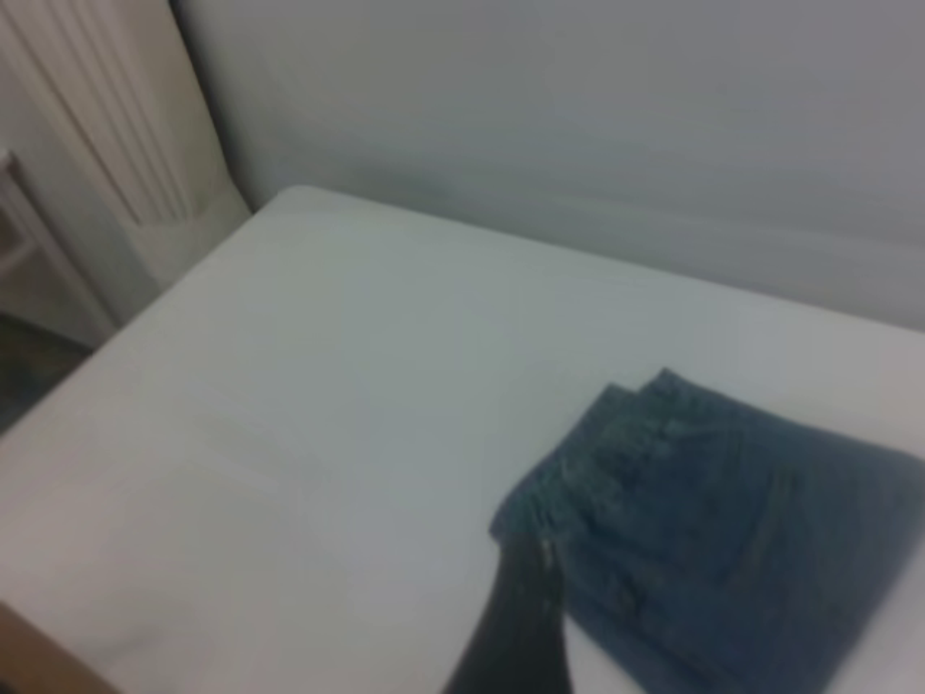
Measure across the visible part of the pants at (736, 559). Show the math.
True size ≈ 27.4 cm
Opposite edges: (519, 483), (875, 608)
Size in pixels = √((875 - 519)² + (608 - 483)²) = 377 px
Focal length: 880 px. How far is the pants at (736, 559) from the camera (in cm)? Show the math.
Depth = focal length × true size / size in pixels = 880 × 27.4 / 377 = 64.0 cm
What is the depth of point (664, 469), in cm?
70.1
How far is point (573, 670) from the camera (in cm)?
61.9
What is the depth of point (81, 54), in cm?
103.5
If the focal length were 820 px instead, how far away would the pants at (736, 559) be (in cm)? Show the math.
Depth = focal length × true size / size in pixels = 820 × 27.4 / 377 = 59.6 cm
